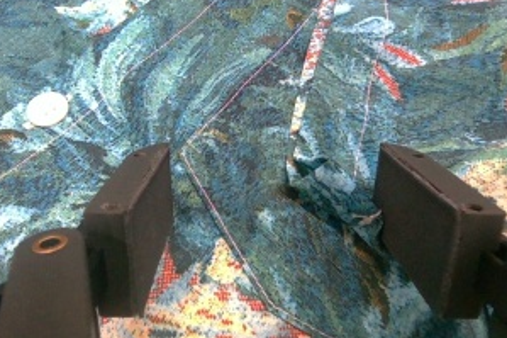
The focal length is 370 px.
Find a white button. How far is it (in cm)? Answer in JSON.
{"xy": [46, 112], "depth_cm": 15.3}
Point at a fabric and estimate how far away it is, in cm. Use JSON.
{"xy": [351, 48], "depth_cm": 14.2}
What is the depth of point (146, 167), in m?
0.087
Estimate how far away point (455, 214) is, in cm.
6.9
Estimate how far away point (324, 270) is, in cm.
9.6
